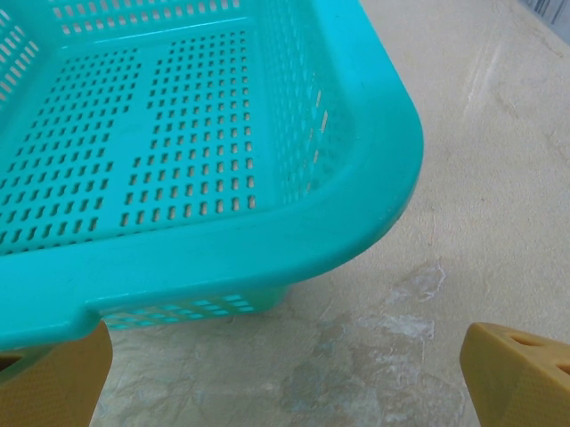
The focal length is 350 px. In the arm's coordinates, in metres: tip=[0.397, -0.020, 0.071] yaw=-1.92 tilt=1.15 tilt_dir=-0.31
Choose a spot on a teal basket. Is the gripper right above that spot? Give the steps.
Teal basket: pixel (205, 153)
Where the gripper would land: (285, 337)
Gap right in the picture ≈ -0.058 m
Gap up in the picture ≈ 0.139 m
Picture right, in the arm's axes = (cos(yaw), sin(yaw)) = (cos(-1.92), sin(-1.92)) = (-0.342, -0.940)
Picture up, in the arm's axes = (-sin(yaw), cos(yaw)) = (0.940, -0.342)
Move = gap right × picture right + gap up × picture up = -0.058 × (-0.342, -0.940) + 0.139 × (0.940, -0.342) = (0.150, 0.007) m
New position = tip + move = (0.397, -0.020) + (0.150, 0.007) = (0.547, -0.013) m
Length of the move = √(0.150² + 0.007²) = 0.150 m
Lined up (within 0.02 m)? 0.150 ≥ 0.02, so no
